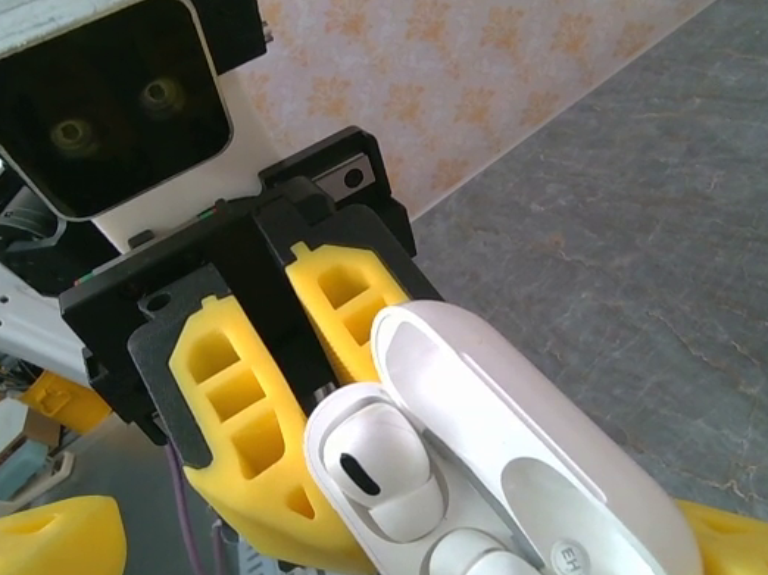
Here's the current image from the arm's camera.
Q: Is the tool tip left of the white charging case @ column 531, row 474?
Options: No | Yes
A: Yes
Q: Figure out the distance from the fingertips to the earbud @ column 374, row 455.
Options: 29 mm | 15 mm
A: 15 mm
